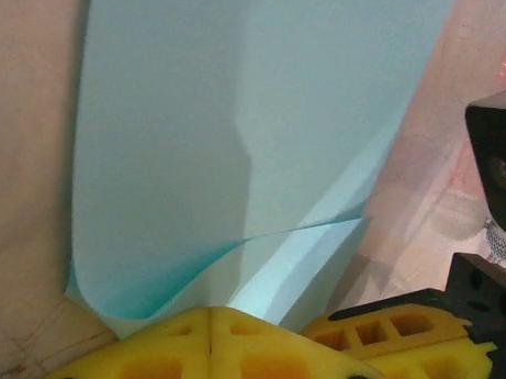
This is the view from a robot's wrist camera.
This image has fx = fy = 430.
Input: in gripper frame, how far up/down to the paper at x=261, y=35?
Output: 2.4 in up
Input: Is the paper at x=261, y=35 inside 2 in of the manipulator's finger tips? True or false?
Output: False
